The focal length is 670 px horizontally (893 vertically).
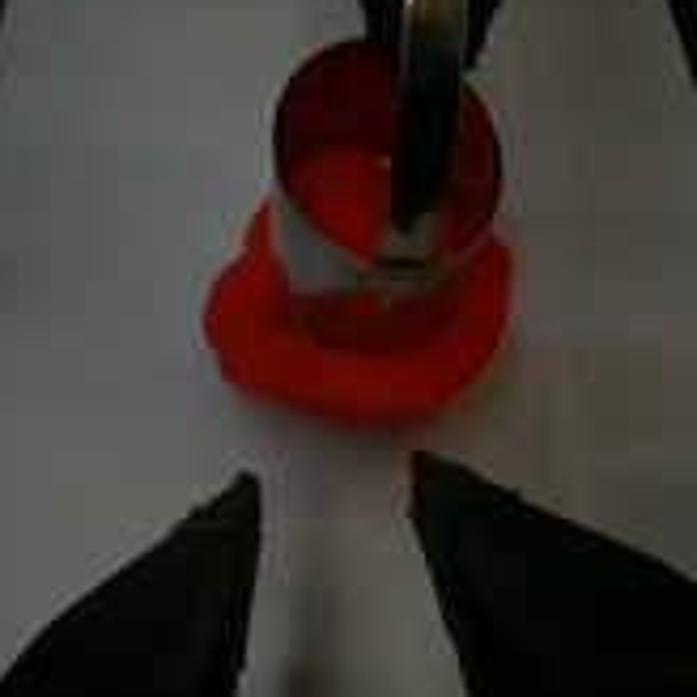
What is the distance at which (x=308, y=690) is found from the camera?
17.0 cm

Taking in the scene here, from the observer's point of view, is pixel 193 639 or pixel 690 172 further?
pixel 690 172

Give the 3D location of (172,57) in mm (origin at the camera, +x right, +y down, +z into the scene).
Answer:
(-69, -85, 261)

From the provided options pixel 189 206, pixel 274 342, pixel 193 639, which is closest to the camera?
pixel 193 639

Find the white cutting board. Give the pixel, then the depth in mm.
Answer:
(82, 269), 220 mm

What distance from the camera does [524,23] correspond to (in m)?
0.278

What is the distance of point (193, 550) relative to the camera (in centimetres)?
10.4

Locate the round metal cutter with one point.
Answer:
[371,201]

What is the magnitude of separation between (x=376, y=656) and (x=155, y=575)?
3.65 inches

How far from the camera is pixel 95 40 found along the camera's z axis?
0.866 feet

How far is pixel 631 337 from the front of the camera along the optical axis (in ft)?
0.715

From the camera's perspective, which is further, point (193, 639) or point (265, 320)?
point (265, 320)

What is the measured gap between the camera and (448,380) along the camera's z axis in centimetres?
17.5

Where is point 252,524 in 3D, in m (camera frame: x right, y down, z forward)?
(-0.020, 0.028, 0.137)

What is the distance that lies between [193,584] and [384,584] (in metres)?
0.097

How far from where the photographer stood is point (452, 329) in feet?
0.591

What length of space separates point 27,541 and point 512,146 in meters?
0.192

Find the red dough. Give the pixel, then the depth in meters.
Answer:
[363,384], 0.173 meters

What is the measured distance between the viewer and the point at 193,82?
25.6 cm

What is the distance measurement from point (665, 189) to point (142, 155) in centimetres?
19.0
